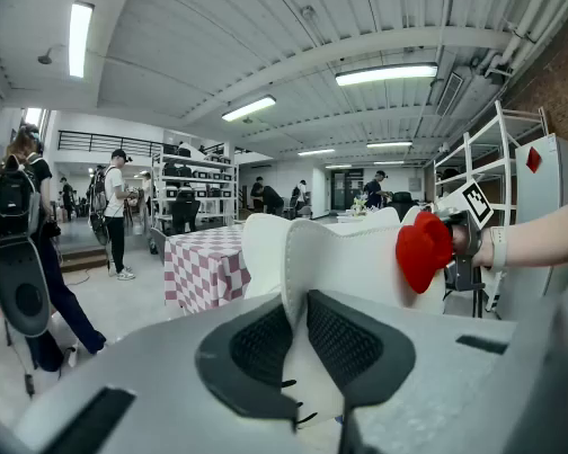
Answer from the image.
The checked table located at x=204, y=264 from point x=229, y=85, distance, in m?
2.94
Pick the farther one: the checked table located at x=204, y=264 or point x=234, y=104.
point x=234, y=104
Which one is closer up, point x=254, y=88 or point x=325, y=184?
point x=254, y=88
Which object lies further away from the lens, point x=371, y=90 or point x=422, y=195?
point x=422, y=195
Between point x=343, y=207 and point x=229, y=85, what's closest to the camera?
point x=229, y=85
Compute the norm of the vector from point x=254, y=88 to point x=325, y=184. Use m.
4.32
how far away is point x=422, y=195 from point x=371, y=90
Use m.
4.45
